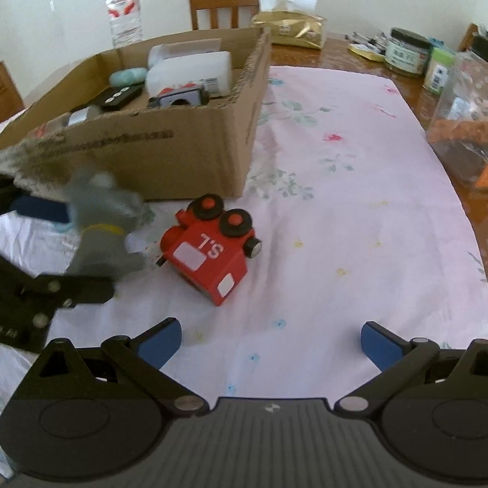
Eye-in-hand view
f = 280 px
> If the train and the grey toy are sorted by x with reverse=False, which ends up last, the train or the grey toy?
the train
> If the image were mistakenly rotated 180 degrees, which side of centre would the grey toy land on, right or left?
right
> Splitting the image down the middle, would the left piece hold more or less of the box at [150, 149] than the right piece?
more
